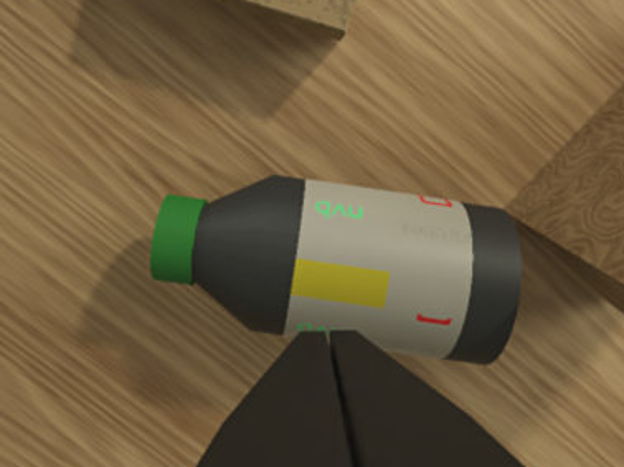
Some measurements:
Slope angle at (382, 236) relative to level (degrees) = 39
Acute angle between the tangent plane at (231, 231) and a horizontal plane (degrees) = 43
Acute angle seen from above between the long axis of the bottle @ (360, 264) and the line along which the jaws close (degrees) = 9
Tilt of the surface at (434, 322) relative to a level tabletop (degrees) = 13
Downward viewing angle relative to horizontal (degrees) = 75
